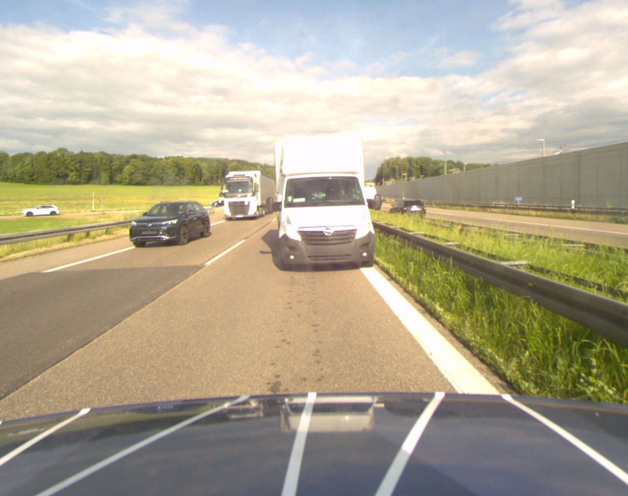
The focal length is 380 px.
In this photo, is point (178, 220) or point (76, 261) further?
point (178, 220)

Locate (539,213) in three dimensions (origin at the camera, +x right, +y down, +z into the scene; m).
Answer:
(18.32, -2.88, 30.67)

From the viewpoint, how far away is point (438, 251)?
284 inches

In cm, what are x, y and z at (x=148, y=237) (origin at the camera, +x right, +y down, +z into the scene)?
(-574, -40, 1309)

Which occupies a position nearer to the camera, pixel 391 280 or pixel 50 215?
pixel 391 280

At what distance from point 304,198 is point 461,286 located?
5285 millimetres

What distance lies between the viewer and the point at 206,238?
16.3 m

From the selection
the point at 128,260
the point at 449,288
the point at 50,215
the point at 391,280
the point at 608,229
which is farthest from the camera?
the point at 50,215

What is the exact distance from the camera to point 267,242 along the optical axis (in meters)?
14.8

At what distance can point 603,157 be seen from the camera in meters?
31.3

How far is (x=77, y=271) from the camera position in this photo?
9928 millimetres

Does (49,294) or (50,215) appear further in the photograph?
(50,215)

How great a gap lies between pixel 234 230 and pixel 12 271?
1131cm

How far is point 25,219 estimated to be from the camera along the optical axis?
51.8m

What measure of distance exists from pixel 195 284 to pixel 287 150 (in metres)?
3.72

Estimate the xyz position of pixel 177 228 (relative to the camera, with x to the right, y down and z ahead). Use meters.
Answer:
(-4.82, -0.74, 13.27)

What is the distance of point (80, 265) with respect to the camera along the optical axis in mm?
11028

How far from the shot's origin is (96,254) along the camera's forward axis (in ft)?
43.1

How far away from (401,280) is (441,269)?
1.32 metres

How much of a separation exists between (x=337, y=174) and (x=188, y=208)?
27.1ft

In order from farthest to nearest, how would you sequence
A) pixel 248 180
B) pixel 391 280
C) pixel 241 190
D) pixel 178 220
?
pixel 241 190 → pixel 248 180 → pixel 178 220 → pixel 391 280

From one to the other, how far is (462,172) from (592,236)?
4752 cm

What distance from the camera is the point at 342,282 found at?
7581 mm
